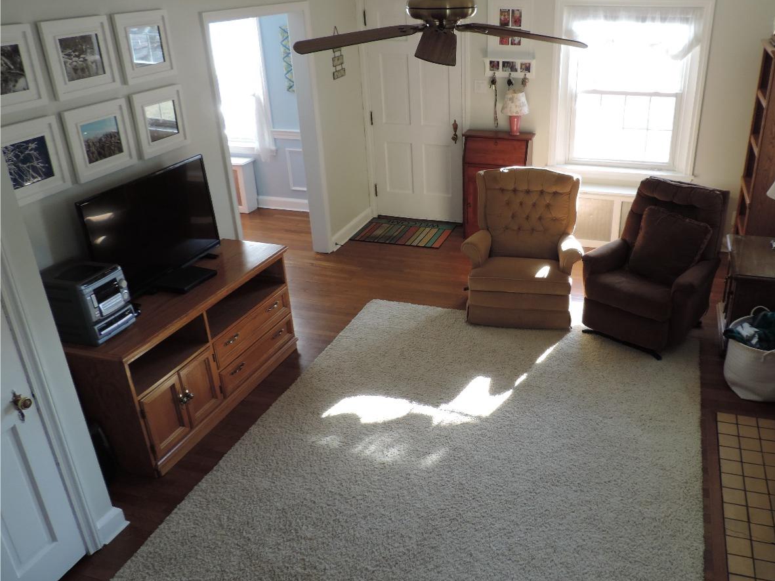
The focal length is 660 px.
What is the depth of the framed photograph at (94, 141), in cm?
332.9
